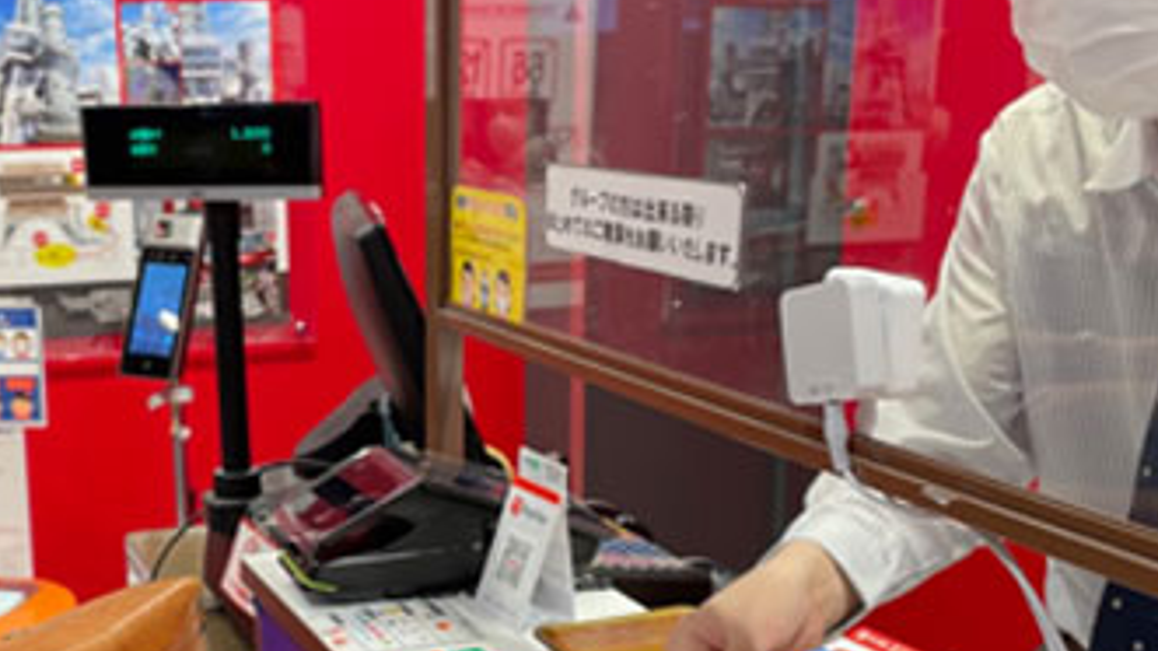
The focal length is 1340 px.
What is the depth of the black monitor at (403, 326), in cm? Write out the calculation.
Opposite edges: (344, 192), (469, 459)
Real size ≈ 41.6 cm
Apparent size = √((469 - 344)² + (459 - 192)²) = 295 px
Depth = focal length · real size / apparent size = 1340 · 41.6 / 295 = 189.0 cm
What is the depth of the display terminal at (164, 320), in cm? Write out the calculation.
Opposite edges: (175, 244), (148, 381)
Real size ≈ 26.4 cm
Apparent size = √((175 - 148)² + (381 - 244)²) = 140 px
Depth = focal length · real size / apparent size = 1340 · 26.4 / 140 = 252.7 cm
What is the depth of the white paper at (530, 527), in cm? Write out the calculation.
Opposite edges: (563, 462), (512, 629)
Real size ≈ 18.1 cm
Apparent size = √((563 - 512)² + (629 - 462)²) = 175 px
Depth = focal length · real size / apparent size = 1340 · 18.1 / 175 = 138.6 cm
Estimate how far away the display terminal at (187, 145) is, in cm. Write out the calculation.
Opposite edges: (83, 154), (322, 150)
Real size ≈ 39.0 cm
Apparent size = √((322 - 83)² + (154 - 150)²) = 239 px
Depth = focal length · real size / apparent size = 1340 · 39.0 / 239 = 218.7 cm
